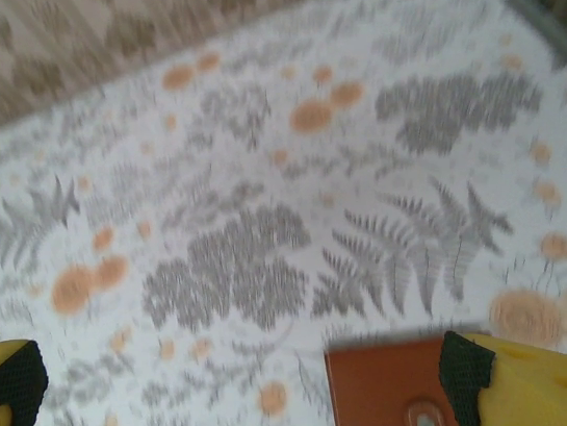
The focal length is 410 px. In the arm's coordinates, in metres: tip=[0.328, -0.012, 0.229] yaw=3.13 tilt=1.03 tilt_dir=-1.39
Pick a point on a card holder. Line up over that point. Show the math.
Card holder: at (390, 394)
Spot straight below the gripper: (339, 417)
Offset right in the picture ≈ 0.034 m
Offset up in the picture ≈ 0.012 m
Picture right, in the arm's axes = (cos(yaw), sin(yaw)) = (cos(3.13), sin(3.13)) = (-1.000, 0.012)
Picture up, in the arm's axes = (-sin(yaw), cos(yaw)) = (-0.012, -1.000)
Move = offset right · picture right + offset up · picture up = 0.034 · (-1.000, 0.012) + 0.012 · (-0.012, -1.000) = (-0.034, -0.012) m
Target = tip + move = (0.328, -0.012) + (-0.034, -0.012) = (0.294, -0.024) m
Length of the move = √((-0.034)² + (-0.012)²) = 0.036 m
Already lined up (within 0.02 m)? 0.036 ≥ 0.02, so no
